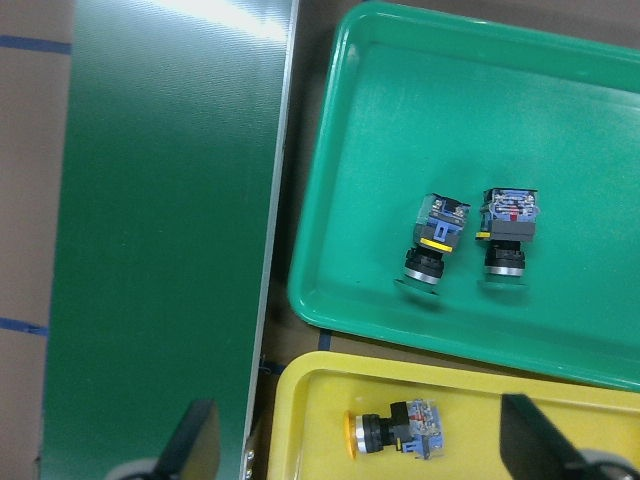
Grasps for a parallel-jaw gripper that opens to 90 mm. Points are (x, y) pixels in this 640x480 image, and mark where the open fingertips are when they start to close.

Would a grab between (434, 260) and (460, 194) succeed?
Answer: Yes

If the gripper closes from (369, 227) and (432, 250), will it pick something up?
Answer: No

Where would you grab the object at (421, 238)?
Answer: [[405, 211], [469, 235]]

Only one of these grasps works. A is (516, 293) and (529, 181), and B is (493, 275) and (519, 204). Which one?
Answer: A

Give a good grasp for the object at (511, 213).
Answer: [[493, 180], [505, 292]]

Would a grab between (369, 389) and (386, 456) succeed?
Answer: Yes

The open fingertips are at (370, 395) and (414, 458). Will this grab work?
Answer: Yes

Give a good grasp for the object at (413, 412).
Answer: [[388, 388], [394, 453]]

